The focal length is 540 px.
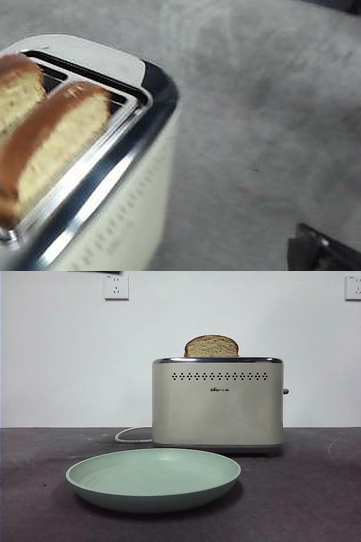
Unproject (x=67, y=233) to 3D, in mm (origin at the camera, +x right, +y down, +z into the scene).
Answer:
(-64, 56, 300)

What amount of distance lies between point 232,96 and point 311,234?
0.59 metres

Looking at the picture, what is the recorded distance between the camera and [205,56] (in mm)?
781

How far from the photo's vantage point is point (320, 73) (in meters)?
0.77

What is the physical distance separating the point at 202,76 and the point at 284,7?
0.26m

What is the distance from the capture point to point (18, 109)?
356 millimetres

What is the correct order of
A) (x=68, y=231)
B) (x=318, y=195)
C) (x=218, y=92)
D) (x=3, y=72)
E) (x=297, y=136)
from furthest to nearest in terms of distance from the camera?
(x=218, y=92) → (x=297, y=136) → (x=318, y=195) → (x=3, y=72) → (x=68, y=231)

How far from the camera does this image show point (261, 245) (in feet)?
1.75

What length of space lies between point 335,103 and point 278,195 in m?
0.20

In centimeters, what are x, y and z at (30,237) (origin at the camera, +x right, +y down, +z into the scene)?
(-8.3, 5.7, 29.2)

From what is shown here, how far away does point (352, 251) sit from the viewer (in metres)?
0.12

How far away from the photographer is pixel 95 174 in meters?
0.33

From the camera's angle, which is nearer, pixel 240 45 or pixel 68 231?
pixel 68 231

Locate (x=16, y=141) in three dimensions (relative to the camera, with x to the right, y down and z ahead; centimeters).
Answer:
(-9.3, 0.4, 29.8)

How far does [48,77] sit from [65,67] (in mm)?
20

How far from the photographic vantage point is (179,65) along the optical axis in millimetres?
757

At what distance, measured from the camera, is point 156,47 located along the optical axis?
790 mm

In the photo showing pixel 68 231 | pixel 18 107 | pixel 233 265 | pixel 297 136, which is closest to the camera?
pixel 68 231

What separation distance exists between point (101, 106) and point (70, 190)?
6.2 centimetres

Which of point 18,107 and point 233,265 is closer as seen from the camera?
point 18,107

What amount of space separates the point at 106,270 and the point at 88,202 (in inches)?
3.01

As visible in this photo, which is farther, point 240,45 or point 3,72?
point 240,45

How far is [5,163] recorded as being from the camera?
0.29m
